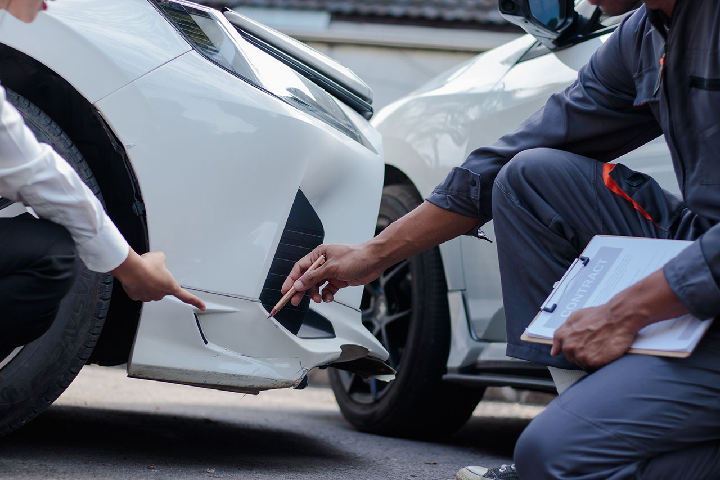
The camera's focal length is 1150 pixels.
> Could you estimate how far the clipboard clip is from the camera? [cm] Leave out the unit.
190
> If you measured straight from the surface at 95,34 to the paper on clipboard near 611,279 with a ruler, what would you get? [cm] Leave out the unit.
100
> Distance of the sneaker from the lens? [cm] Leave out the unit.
208
